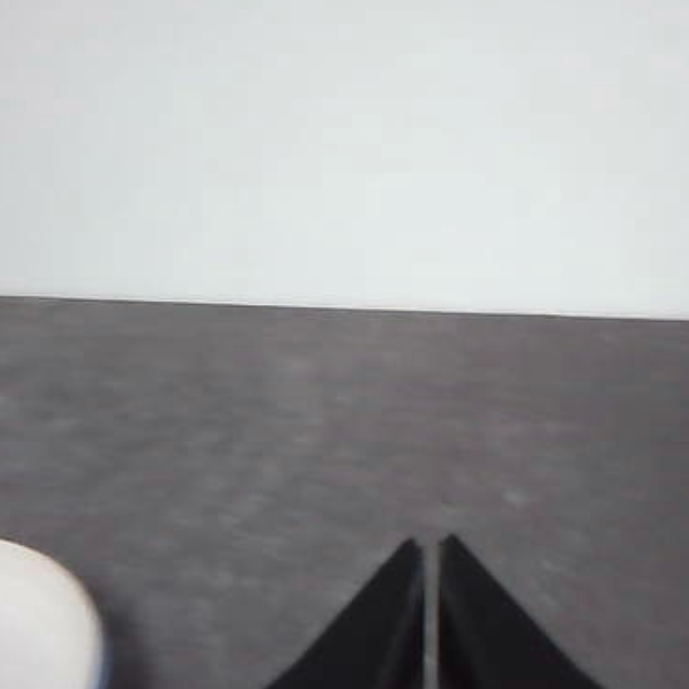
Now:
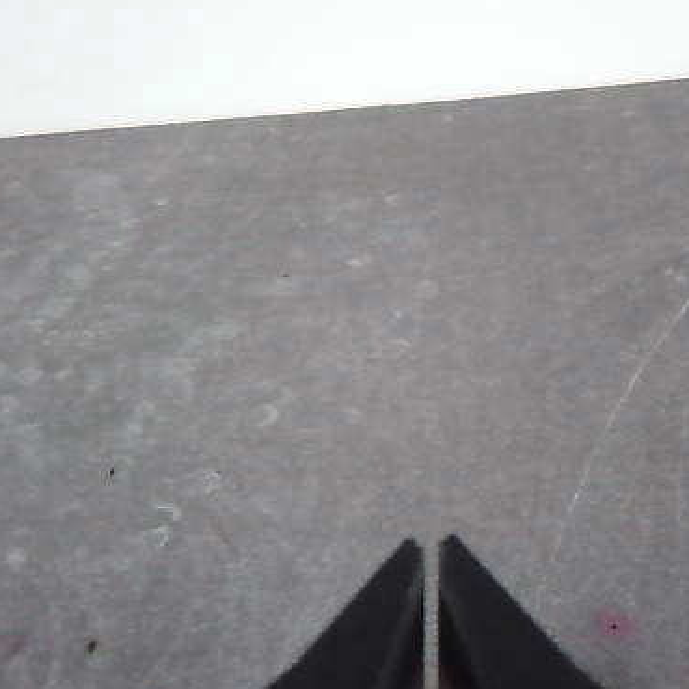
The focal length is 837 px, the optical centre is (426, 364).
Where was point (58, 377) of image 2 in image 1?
[245, 585]
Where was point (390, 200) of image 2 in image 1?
[549, 428]
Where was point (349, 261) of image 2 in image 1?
[506, 495]
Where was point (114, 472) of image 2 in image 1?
out of view
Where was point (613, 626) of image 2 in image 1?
out of view
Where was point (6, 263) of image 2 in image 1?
[209, 447]
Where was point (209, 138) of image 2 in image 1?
[390, 330]
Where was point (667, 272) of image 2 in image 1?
out of view
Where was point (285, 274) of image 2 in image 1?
[447, 501]
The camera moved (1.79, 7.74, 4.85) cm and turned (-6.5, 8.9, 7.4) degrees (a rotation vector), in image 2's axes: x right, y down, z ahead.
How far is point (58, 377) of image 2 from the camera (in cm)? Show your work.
In image 1: (245, 585)
Lens distortion: small
With the camera's turn undone = (245, 585) rotated by (6.5, -8.9, -7.4) degrees = (135, 524)
Shift in y = 524 - 377 = 147 px
Pixels from centre = 524 - 364 = 160 px
Depth = (focal length * move down - pixels from centre * move ahead) / shift = (837 * 7.74 - 160 * 4.85) / 147 = (6478.38 - 776) / 147 = 5702.38 / 147 = 38.8 cm
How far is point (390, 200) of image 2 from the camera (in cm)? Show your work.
In image 1: (549, 428)
Lens distortion: small
With the camera's turn undone = (549, 428) rotated by (6.5, -8.9, -7.4) degrees = (419, 325)
Shift in y = 325 - 200 = 125 px
Pixels from centre = 325 - 364 = -39 px
Depth = (focal length * move down - pixels from centre * move ahead) / shift = (837 * 7.74 - (-39) * 4.85) / 125 = (6478.38 - (-189.15)) / 125 = 6667.53 / 125 = 53.3 cm
